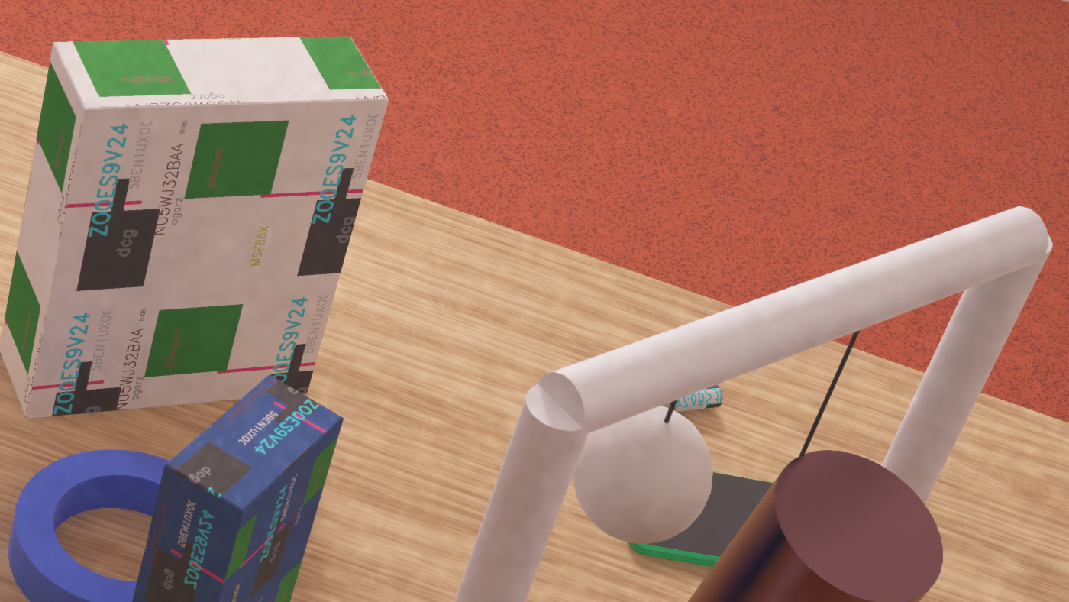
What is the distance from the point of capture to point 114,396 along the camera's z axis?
1365 millimetres

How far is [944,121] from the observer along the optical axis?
11.519 ft

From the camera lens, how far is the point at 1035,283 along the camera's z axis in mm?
3252

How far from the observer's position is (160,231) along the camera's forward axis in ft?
4.263

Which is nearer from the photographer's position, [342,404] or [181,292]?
[181,292]

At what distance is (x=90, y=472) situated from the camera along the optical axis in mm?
1297

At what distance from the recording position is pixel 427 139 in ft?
10.304

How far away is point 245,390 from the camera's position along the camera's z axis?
1405 millimetres

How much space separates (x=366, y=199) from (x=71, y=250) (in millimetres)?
332

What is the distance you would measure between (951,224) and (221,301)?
209.0 cm

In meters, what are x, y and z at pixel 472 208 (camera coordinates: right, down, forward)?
(-0.076, -0.113, 3.052)

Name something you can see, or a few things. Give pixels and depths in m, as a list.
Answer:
- box (185, 218): 1.301 m

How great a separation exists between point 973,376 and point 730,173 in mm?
2129

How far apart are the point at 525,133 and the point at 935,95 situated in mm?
683

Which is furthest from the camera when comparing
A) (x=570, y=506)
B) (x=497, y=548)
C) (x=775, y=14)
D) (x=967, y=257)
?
(x=775, y=14)

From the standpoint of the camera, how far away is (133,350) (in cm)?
134.8

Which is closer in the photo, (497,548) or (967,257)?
(497,548)

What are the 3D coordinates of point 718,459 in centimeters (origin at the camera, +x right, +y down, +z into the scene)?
(10.8, 9.4, 147.9)
